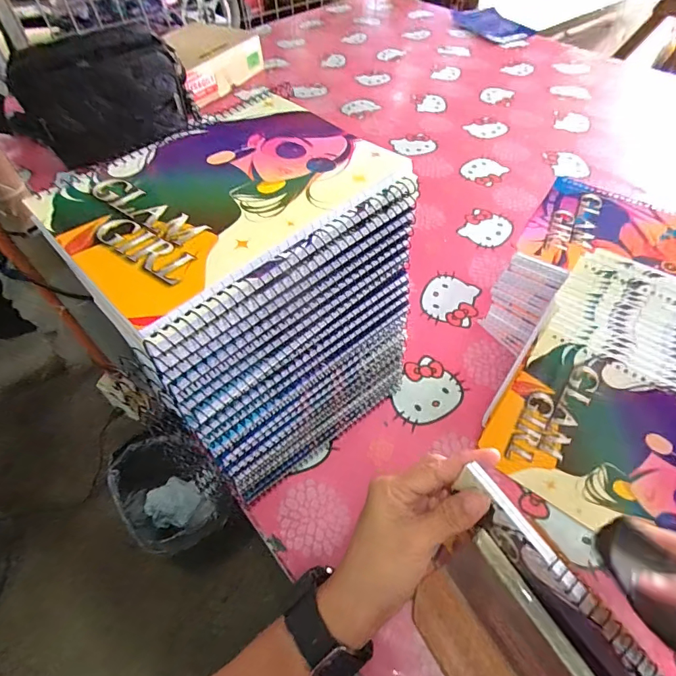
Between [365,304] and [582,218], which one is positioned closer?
[365,304]

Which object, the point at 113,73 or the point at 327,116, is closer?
the point at 113,73

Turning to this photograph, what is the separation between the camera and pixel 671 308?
360 mm

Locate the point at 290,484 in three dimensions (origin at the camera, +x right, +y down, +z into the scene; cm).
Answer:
(-4.6, 14.3, 40.7)

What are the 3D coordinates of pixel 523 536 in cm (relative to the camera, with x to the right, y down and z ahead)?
(10.5, 11.2, 23.6)

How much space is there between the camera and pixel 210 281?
0.211 metres

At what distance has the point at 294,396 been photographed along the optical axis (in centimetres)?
32.5

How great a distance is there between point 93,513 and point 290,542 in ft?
3.866

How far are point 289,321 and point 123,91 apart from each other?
67.2cm

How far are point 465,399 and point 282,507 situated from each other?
221 millimetres

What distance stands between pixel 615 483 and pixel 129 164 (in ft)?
1.494

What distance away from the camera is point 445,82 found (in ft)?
3.111

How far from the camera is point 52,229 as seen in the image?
0.246 metres

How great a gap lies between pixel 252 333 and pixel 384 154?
0.493 ft

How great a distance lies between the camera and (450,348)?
499 mm

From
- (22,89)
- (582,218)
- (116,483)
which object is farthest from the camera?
(116,483)

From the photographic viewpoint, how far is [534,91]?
35.25 inches

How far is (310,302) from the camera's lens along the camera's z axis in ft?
0.884

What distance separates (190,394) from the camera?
0.782 feet

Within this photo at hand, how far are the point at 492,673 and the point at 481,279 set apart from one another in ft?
1.384

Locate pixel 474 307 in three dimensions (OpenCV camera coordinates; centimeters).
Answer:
(17.4, -3.9, 53.4)

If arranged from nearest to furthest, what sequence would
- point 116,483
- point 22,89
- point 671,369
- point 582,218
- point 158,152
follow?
point 158,152 < point 671,369 < point 582,218 < point 22,89 < point 116,483

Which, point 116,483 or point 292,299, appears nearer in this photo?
point 292,299
